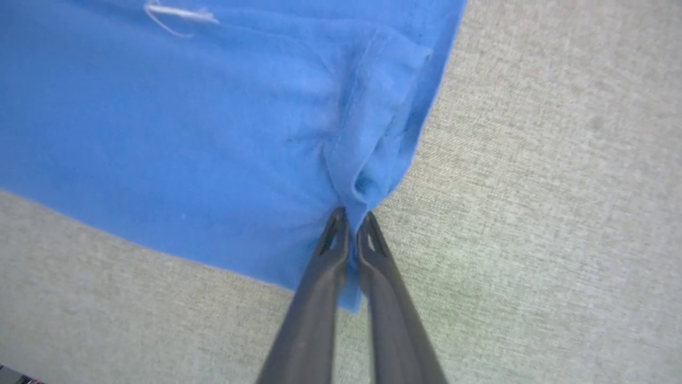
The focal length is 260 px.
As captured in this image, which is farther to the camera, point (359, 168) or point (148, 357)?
point (148, 357)

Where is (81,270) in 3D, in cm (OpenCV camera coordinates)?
(-10.9, 3.4, 10.5)

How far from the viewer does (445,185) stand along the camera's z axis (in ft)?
0.314

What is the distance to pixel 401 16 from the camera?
0.290 ft

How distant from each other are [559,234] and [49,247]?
205 millimetres

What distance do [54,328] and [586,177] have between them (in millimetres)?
231

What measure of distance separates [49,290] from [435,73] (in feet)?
0.594

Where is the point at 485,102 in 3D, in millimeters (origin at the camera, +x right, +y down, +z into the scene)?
(52, -31, 93)

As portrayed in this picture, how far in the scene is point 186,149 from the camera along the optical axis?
9.3 cm

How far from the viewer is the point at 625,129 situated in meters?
0.095

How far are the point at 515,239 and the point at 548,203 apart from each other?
1.8 cm

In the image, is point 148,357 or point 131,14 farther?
point 148,357

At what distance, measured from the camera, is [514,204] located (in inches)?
3.79

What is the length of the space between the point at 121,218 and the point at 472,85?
14.1cm

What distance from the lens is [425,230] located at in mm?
98

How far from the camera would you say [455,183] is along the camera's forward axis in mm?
96

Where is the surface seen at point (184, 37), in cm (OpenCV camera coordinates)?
(-5.4, -5.2, 8.8)

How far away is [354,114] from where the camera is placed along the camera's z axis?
8.2cm

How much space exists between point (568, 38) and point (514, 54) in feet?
0.072

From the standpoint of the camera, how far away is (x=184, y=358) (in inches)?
4.26
